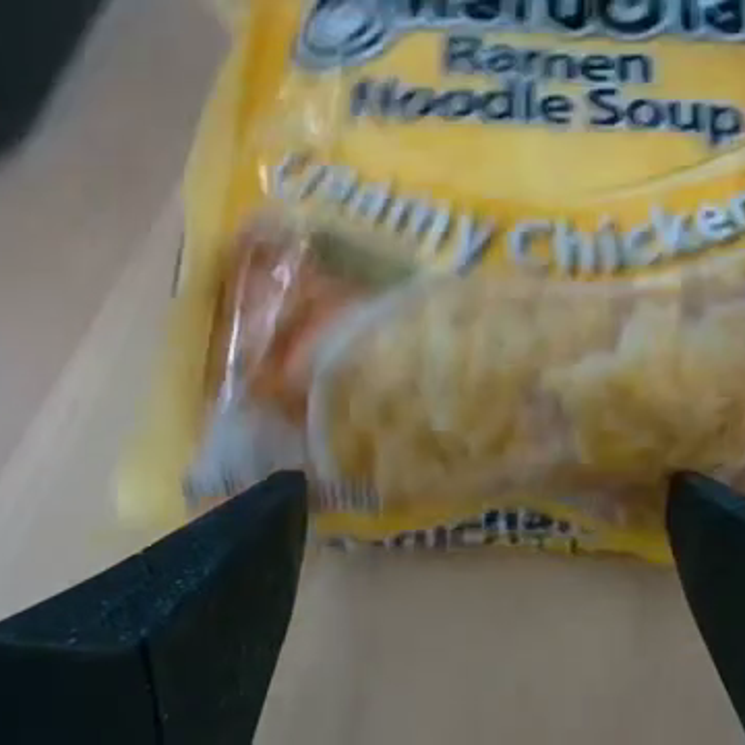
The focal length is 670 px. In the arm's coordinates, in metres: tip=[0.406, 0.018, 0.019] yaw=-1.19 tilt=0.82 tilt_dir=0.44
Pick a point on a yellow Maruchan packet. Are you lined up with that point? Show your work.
Yellow Maruchan packet: pixel (561, 280)
Where the gripper would land if lowered vertically: (483, 504)
Gap right in the picture ~ 0.015 m
Gap up in the picture ~ 0.034 m
Picture right, in the arm's axes = (cos(yaw), sin(yaw)) = (cos(-1.19), sin(-1.19)) = (0.372, -0.928)
Picture up, in the arm's axes = (-sin(yaw), cos(yaw)) = (0.928, 0.372)
Move = gap right * picture right + gap up * picture up = 0.015 * (0.372, -0.928) + 0.034 * (0.928, 0.372) = (0.037, -0.001) m
Goal = tip + move = (0.406, 0.018) + (0.037, -0.001) = (0.443, 0.017) m
Distance to move = sqrt(0.037**2 + (-0.001)**2) = 0.037 m
Lined up (within 0.02 m)? 0.037 >= 0.02, so no
